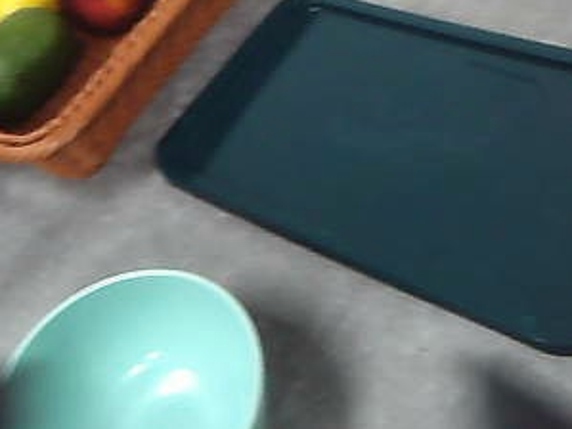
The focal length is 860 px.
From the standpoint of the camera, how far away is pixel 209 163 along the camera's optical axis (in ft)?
1.599

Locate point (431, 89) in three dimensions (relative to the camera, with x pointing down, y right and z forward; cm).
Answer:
(-6.9, 8.0, 47.5)

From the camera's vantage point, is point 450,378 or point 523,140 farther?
point 523,140

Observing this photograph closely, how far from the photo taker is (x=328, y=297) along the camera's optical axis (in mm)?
420

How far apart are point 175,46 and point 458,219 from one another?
0.702ft

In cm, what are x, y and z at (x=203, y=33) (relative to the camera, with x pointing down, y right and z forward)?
(-11.8, -5.4, 55.6)

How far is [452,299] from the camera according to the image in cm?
39.6

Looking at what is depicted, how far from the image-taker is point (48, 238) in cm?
49.1

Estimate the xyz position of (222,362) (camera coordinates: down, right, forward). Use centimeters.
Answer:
(6.6, -2.8, 38.7)

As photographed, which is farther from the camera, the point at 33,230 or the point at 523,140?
the point at 33,230

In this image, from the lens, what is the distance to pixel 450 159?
0.444 meters

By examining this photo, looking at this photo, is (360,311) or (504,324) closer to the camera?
(504,324)

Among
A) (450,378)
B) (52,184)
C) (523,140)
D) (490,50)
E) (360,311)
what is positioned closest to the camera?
(450,378)

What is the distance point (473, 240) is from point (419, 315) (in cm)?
4.5

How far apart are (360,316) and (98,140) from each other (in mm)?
192

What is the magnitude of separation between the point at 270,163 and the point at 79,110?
0.108 m

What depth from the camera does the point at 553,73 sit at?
0.458m

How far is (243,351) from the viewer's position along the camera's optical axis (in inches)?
14.49

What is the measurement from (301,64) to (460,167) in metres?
0.128

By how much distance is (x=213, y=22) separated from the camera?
559mm

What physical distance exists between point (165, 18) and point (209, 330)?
195 millimetres

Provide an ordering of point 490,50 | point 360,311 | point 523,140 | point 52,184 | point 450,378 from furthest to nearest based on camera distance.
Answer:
point 52,184, point 490,50, point 523,140, point 360,311, point 450,378

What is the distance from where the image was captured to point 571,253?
1.295 ft
